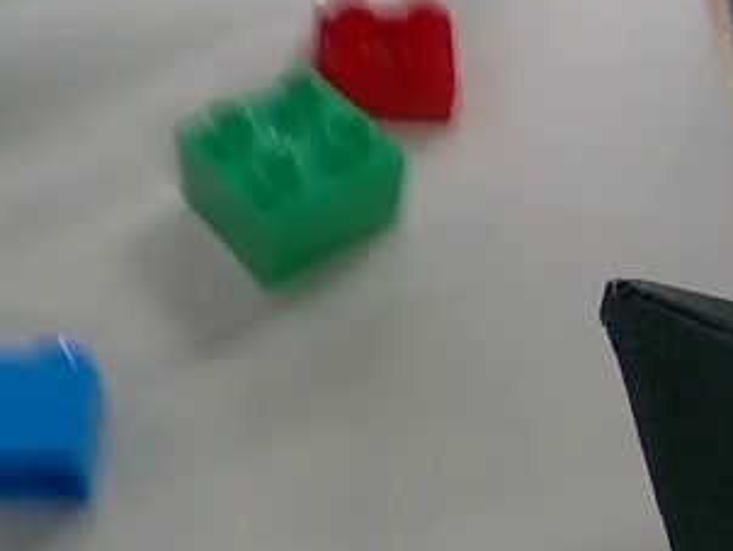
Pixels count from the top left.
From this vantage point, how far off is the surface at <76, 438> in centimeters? 14.6
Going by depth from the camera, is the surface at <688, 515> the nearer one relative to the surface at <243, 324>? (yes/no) Yes.
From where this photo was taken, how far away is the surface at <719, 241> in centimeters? 19.4
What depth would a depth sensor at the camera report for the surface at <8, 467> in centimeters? 14.5
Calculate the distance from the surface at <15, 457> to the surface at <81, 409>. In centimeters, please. 1.3
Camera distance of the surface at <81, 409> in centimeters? 14.9
